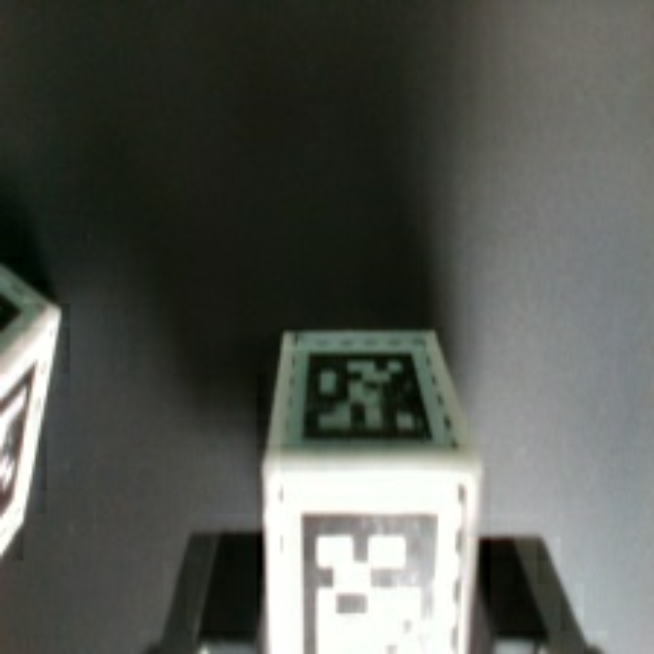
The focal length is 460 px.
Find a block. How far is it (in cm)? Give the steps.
Pixel: (372, 471)
Edges: (264, 493), (477, 493)
Span in pixels = 477 - 264 = 213 px
Actual span ~ 2.9 cm
Depth = focal length * actual span / span in pixels = 460 * 2.9 / 213 = 6.3 cm
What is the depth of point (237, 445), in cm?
9.6
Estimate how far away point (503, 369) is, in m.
0.094
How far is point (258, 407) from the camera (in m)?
0.094
